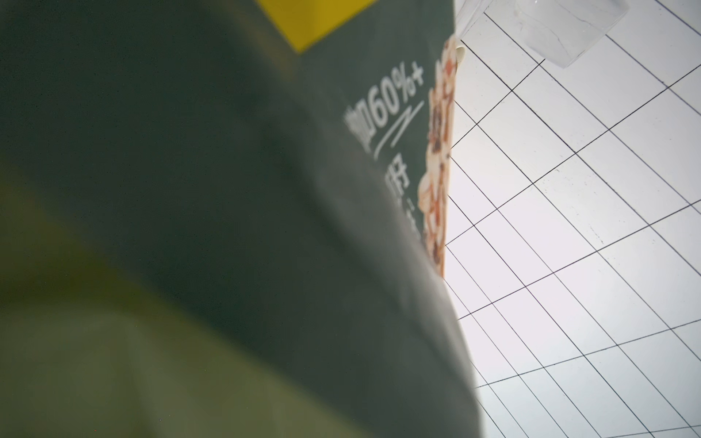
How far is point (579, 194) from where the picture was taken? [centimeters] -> 48.9
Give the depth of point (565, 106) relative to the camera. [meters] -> 0.473
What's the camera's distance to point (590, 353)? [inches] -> 21.1
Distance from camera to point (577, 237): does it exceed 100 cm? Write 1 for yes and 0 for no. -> 0
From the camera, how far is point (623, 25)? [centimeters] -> 41.9
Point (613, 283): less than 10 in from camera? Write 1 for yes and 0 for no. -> 0
